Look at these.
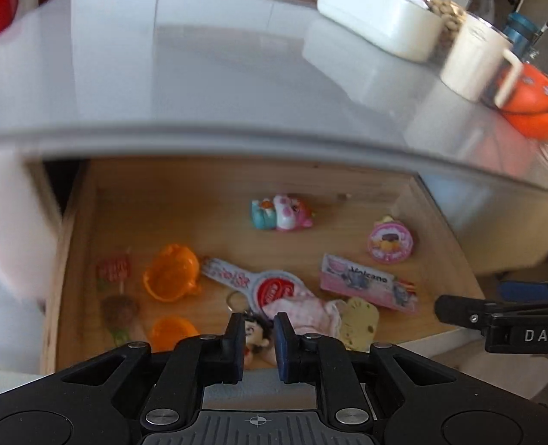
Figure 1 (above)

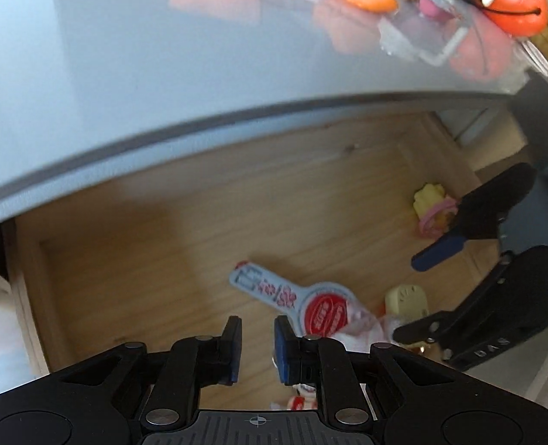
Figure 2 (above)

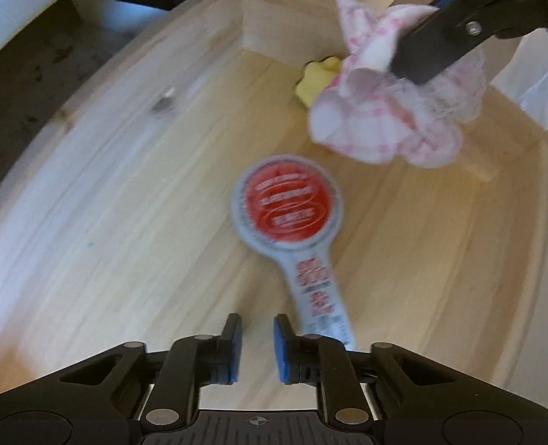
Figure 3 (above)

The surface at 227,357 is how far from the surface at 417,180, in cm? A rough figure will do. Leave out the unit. 17
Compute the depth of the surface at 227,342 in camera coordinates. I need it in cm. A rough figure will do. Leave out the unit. 10
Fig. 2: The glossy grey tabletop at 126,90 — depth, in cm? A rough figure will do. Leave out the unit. 12
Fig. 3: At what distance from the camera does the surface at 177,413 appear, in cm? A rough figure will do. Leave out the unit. 6
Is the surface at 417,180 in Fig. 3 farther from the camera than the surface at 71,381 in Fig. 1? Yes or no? yes
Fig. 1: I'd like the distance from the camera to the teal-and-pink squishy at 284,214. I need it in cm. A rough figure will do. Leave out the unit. 34
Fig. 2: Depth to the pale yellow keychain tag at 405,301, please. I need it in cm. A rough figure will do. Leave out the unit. 28
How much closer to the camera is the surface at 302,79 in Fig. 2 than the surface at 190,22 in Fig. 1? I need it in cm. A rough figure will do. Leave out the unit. 14
